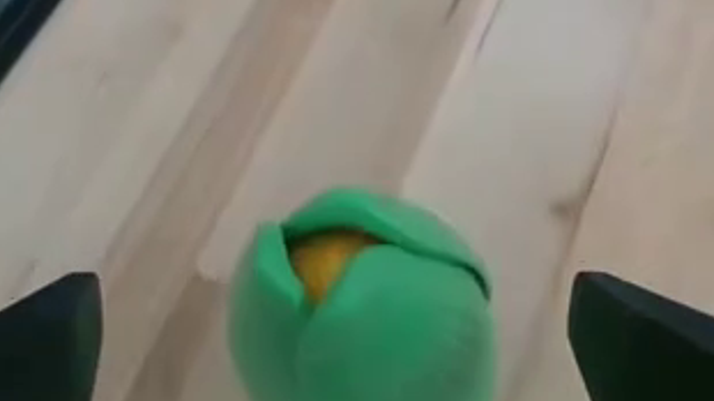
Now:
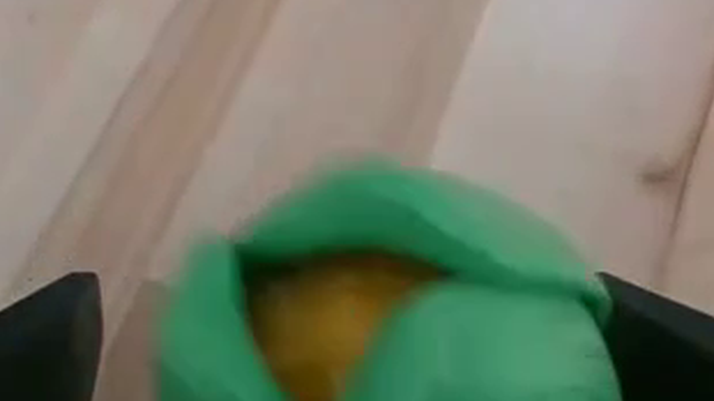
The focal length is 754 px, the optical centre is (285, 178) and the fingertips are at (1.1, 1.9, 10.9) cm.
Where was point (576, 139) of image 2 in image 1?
[506, 181]
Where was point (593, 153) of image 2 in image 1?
[517, 191]
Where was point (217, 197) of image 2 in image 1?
[246, 216]
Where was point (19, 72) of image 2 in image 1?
[91, 121]
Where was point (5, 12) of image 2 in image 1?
[79, 74]
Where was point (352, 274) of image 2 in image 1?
[334, 240]
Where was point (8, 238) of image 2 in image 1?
[83, 249]
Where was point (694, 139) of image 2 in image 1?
[589, 182]
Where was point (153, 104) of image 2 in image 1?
[197, 148]
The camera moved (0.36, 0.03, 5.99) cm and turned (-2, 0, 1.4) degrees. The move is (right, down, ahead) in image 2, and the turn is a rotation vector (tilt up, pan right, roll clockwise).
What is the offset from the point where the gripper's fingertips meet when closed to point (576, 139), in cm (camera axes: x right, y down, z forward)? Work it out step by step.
Same point in image 1: (506, 181)
Lens distortion: small
With the camera's turn undone = (506, 181) rotated by (2, 0, -1.4) degrees = (506, 149)
Shift in x = 506 − 576 = -70 px
Pixels from centre = 506 − 285 = 221 px
Depth = (focal length × move right − pixels from centre × move ahead) ÷ shift = (754 × 0.36 − 221 × 5.99) ÷ (-70) = (271.44 − 1323.79) ÷ (-70) = -1052.35 ÷ (-70) = 15.0 cm
Right of the camera = (x − centre x) × depth ÷ focal length = (576 − 285) × 15.0 ÷ 754 = 5.8 cm
Down from the camera = (y − centre y) × depth ÷ focal length = (139 − 178) × 15.0 ÷ 754 = -0.8 cm
From the fingertips = (right, down, depth) − fingertips = (5.8, -0.8, 15.0) − (1.1, 1.9, 10.9) = (4.7, -2.7, 4.1) cm
Between the fingers? no
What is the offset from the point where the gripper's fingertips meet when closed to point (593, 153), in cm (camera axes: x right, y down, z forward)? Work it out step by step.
Same point in image 1: (517, 191)
Lens distortion: small
With the camera's turn undone = (517, 191) rotated by (2, 0, -1.4) degrees = (517, 159)
Shift in x = 517 − 593 = -76 px
Pixels from centre = 517 − 285 = 232 px
Depth = (focal length × move right − pixels from centre × move ahead) ÷ shift = (754 × 0.36 − 232 × 5.99) ÷ (-76) = (271.44 − 1389.68) ÷ (-76) = -1118.24 ÷ (-76) = 14.7 cm
Right of the camera = (x − centre x) × depth ÷ focal length = (593 − 285) × 14.7 ÷ 754 = 6.0 cm
Down from the camera = (y − centre y) × depth ÷ focal length = (153 − 178) × 14.7 ÷ 754 = -0.5 cm
From the fingertips = (right, down, depth) − fingertips = (6.0, -0.5, 14.7) − (1.1, 1.9, 10.9) = (4.9, -2.4, 3.8) cm
Between the fingers? no
